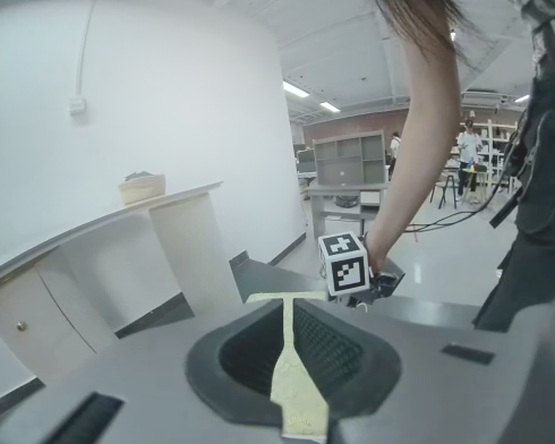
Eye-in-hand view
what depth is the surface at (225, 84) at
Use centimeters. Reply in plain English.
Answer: 117 cm, roughly.
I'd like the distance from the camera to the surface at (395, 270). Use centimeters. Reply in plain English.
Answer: It's about 28 cm away.
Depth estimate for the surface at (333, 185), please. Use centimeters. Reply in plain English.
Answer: The camera is 211 cm from the surface at (333, 185).
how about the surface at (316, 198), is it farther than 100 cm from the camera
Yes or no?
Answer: Yes.
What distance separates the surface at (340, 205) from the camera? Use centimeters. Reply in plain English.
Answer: It's roughly 342 cm from the lens.
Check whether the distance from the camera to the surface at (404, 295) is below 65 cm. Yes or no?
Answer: No.
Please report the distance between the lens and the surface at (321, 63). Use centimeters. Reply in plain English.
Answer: About 232 cm.
